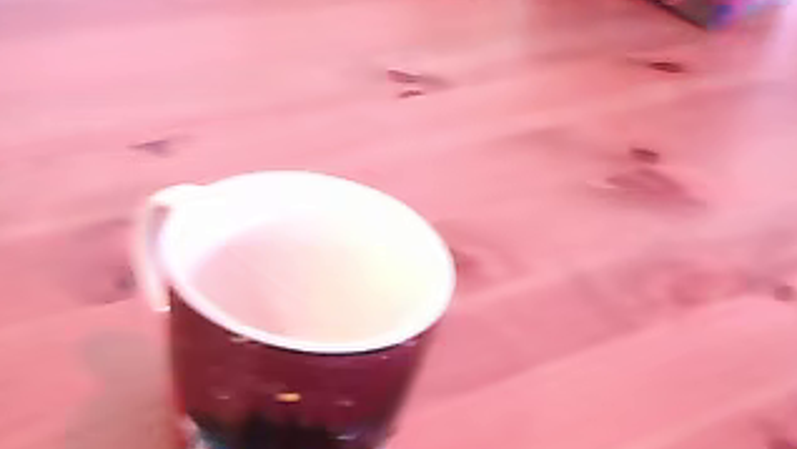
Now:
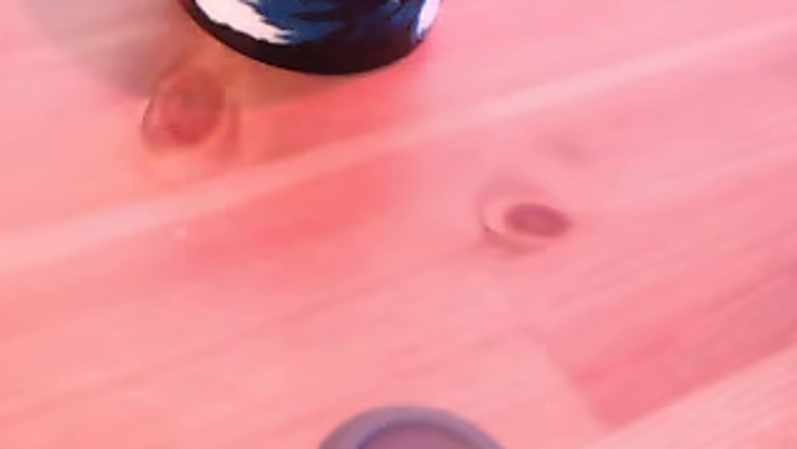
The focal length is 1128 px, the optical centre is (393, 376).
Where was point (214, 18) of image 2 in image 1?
out of view
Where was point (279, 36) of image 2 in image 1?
out of view
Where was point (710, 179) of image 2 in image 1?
out of view
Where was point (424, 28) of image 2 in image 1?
out of view
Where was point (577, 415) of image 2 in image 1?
out of view
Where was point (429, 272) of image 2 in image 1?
out of view
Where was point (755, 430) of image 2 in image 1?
out of view
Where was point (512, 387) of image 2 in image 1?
out of view
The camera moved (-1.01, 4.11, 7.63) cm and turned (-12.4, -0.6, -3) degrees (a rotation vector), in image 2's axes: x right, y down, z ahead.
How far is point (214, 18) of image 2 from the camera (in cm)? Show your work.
Match in image 1: out of view, so can't triangulate
Depth by eye ≈ 27.1 cm
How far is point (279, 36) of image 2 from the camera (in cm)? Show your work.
Match in image 1: out of view, so can't triangulate
Depth by eye ≈ 26.7 cm
